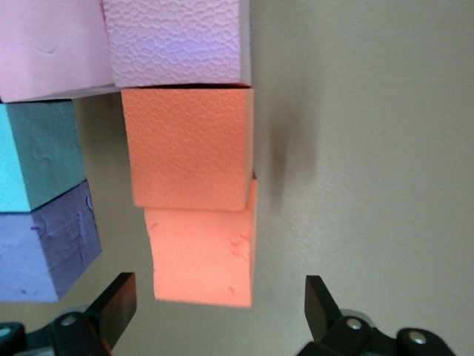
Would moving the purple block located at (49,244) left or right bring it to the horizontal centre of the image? Right.
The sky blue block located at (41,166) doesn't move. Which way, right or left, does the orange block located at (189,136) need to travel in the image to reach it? Left.
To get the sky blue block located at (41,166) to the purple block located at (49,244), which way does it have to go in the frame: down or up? Down.
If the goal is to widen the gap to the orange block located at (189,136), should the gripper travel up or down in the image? Down.
